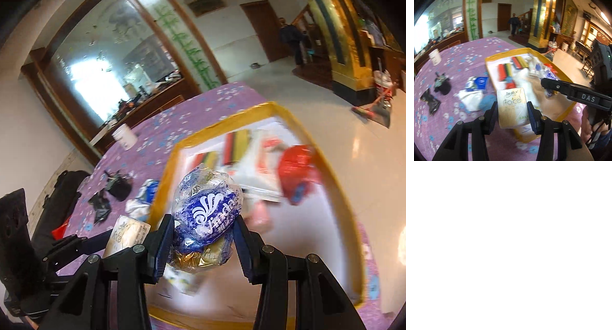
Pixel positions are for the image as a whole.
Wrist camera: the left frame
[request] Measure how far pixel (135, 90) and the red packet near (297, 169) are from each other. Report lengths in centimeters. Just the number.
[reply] 158
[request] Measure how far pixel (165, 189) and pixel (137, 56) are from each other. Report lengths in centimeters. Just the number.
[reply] 152
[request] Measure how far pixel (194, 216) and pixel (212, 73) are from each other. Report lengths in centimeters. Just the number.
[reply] 145
